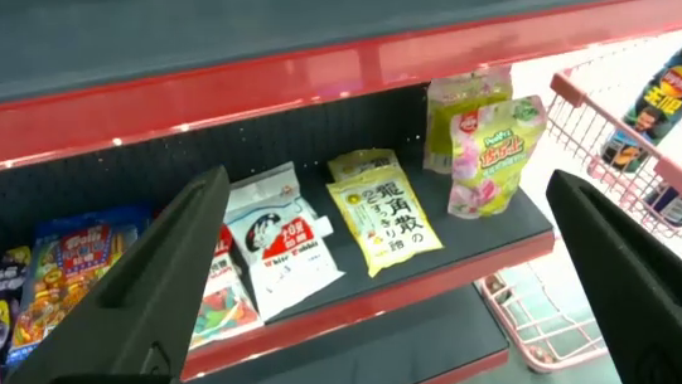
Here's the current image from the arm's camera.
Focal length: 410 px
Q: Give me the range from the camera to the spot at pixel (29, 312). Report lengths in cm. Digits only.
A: 58.1
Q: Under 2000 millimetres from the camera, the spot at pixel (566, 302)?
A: Yes
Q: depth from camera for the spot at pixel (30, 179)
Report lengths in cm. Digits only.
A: 63.7
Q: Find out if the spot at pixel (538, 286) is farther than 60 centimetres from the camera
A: Yes
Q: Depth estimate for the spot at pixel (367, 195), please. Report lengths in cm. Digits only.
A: 70.6
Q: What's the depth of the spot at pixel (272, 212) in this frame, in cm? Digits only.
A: 66.3
